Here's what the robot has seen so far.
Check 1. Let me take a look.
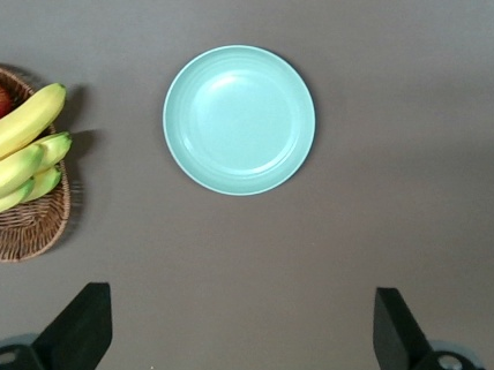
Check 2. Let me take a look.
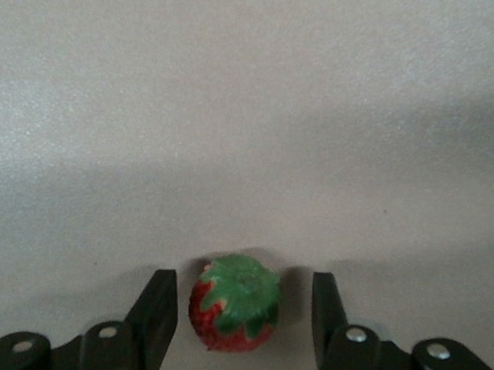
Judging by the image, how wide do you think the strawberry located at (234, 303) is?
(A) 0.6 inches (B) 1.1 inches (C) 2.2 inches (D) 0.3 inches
(B)

